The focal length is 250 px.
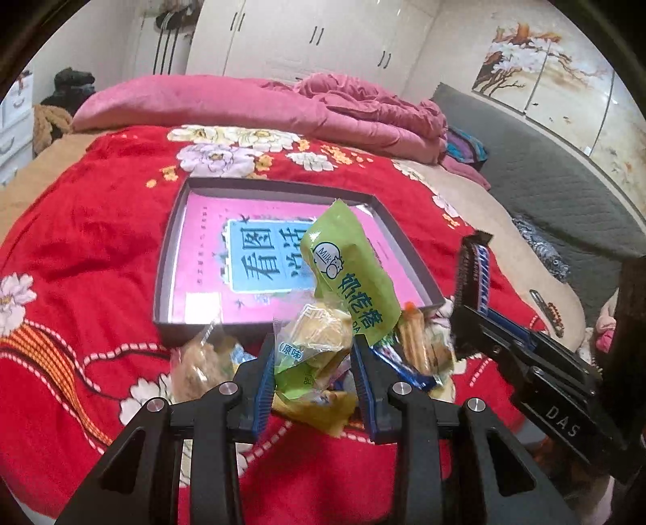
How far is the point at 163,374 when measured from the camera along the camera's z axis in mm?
154

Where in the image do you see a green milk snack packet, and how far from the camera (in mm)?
(351,275), 123 mm

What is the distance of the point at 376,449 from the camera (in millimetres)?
167

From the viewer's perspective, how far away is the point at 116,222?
0.741 ft

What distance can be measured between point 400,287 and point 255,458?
10.01 inches

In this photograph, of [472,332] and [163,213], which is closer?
[472,332]

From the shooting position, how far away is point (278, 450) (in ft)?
0.495

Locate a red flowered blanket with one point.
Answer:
(81, 250)

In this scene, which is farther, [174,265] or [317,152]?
[317,152]

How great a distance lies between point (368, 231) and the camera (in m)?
0.368

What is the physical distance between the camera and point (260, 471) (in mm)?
135

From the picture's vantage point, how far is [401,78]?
210.2cm

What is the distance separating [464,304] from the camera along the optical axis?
0.136 meters

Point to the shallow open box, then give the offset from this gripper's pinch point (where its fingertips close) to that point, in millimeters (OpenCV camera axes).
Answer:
(170,259), offset (-150, -53, 90)

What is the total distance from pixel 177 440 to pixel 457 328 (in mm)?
153

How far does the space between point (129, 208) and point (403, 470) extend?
0.369 m

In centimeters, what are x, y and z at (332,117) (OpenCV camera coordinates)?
(4.5, -48.6, 64.6)

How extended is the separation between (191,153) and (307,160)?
0.740ft

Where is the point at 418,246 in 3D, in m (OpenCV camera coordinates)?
(0.164, -0.050, 0.383)
